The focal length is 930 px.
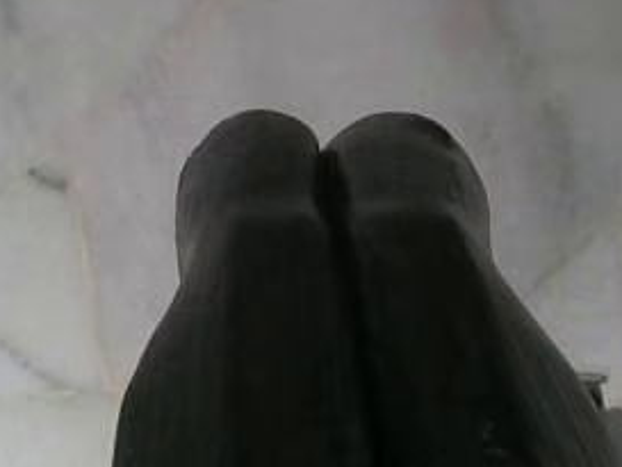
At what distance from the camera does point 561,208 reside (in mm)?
639

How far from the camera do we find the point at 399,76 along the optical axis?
2.086ft

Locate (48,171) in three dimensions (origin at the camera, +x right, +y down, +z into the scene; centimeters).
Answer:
(-18.9, -4.4, 65.5)

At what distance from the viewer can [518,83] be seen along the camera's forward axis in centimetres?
63.3

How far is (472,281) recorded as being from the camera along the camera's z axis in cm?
6.9

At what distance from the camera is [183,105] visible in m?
0.65

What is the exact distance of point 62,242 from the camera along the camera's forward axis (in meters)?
0.66

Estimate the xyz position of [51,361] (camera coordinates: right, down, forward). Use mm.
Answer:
(-187, 91, 667)

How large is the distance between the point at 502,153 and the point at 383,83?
0.308 feet

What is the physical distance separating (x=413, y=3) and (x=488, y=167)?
0.407ft

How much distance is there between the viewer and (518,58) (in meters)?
0.63

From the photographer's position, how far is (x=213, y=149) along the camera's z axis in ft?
0.32

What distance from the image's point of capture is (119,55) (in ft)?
2.12

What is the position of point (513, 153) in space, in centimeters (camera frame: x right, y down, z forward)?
(13.7, -5.5, 63.8)

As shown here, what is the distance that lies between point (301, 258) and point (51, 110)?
61.6 centimetres
